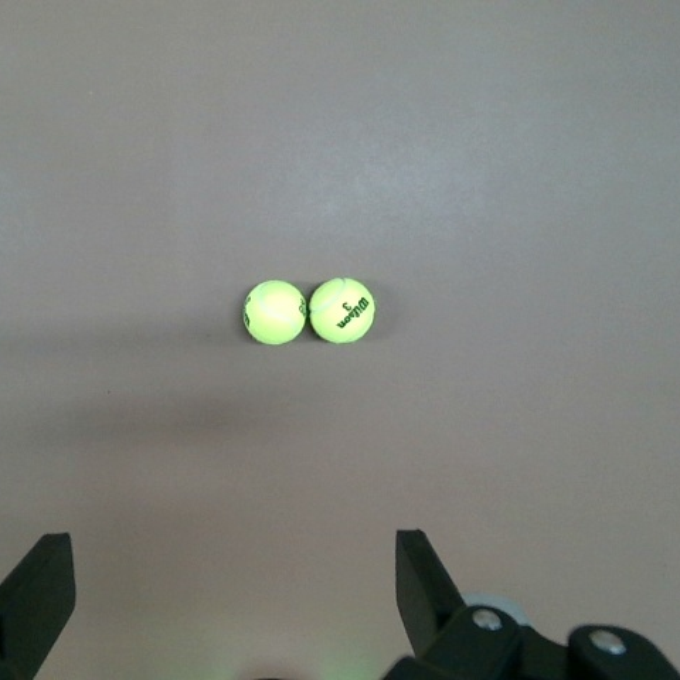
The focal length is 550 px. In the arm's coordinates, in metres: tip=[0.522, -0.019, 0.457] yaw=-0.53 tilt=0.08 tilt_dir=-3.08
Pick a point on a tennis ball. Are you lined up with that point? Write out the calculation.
Tennis ball: pixel (275, 305)
Going straight down, the gripper lands at: (281, 337)
Gap right in the picture ≈ -0.006 m
Gap up in the picture ≈ 0.034 m
Picture right, in the arm's axes = (cos(yaw), sin(yaw)) = (cos(-0.53), sin(-0.53)) = (0.863, -0.506)
Picture up, in the arm's axes = (-sin(yaw), cos(yaw)) = (0.506, 0.863)
Move = gap right × picture right + gap up × picture up = -0.006 × (0.863, -0.506) + 0.034 × (0.506, 0.863) = (0.012, 0.032) m
Goal = tip + move = (0.522, -0.019) + (0.012, 0.032) = (0.534, 0.013) m
Length of the move = √(0.012² + 0.032²) = 0.034 m
Lined up (within 0.02 m)? 0.034 ≥ 0.02, so no
